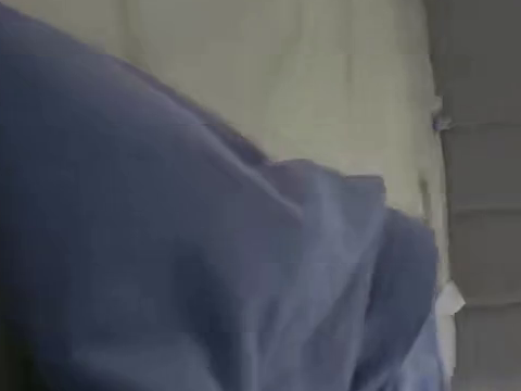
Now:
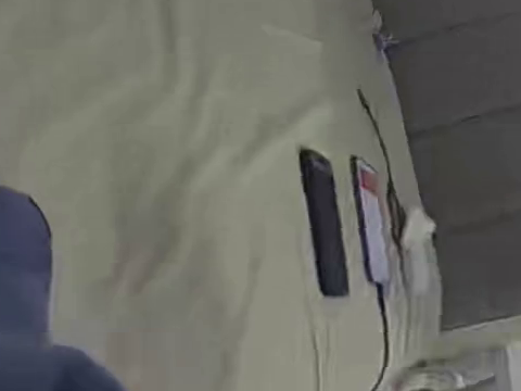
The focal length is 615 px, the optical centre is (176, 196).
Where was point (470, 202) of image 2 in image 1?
[488, 287]
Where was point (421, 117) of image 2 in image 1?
[459, 200]
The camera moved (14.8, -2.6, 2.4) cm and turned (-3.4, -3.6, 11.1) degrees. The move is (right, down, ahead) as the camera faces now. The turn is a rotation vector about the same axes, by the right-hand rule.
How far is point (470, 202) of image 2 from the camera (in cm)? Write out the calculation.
Same point in image 1: (488, 287)
Lens distortion: too large to triangulate
Estimated depth: about 92.5 cm
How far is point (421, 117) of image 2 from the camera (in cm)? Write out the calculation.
Same point in image 1: (459, 200)
Lens distortion: too large to triangulate
Estimated depth: about 97.3 cm
